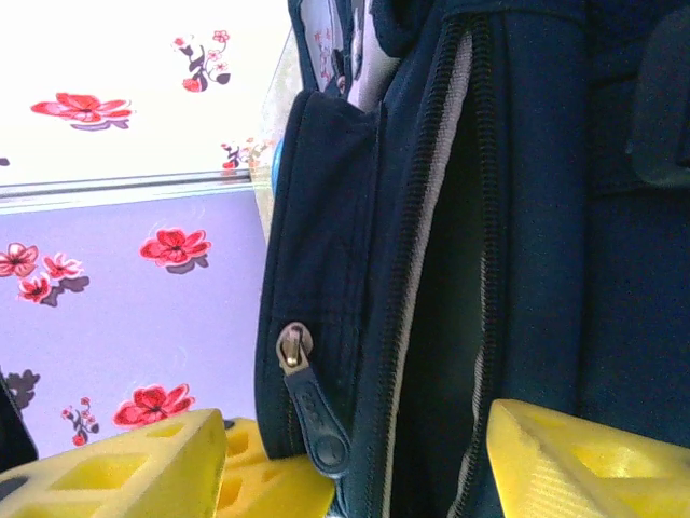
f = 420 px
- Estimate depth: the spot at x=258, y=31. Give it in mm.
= 492
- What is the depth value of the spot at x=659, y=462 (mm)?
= 63
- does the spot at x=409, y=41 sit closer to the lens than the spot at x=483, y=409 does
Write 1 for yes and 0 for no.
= 0
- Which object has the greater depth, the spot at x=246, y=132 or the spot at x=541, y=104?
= spot at x=246, y=132
